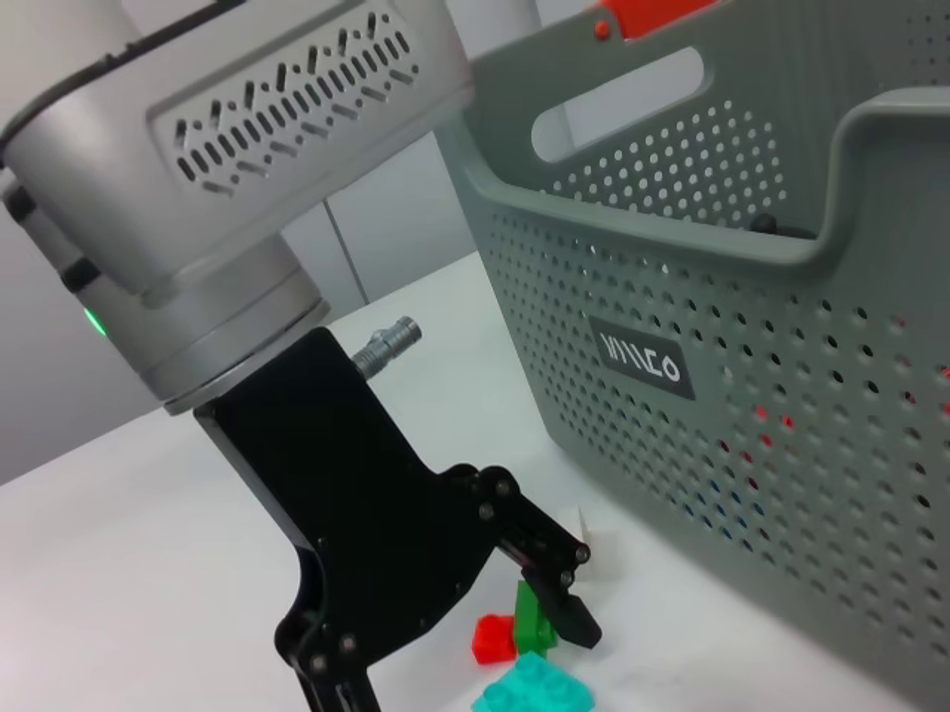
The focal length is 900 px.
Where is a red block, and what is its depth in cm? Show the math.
Pixel: (493, 644)
Opposite edges: (472, 640), (512, 640)
Apparent size = 512 - 472 = 40 px
True size ~ 1.6 cm
Distance from the camera = focal length * true size / apparent size = 900 * 1.6 / 40 = 36.0 cm
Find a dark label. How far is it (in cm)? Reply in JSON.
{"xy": [650, 359], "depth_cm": 30.0}
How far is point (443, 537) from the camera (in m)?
0.266
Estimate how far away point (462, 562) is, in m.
0.270
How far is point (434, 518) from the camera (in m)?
0.263
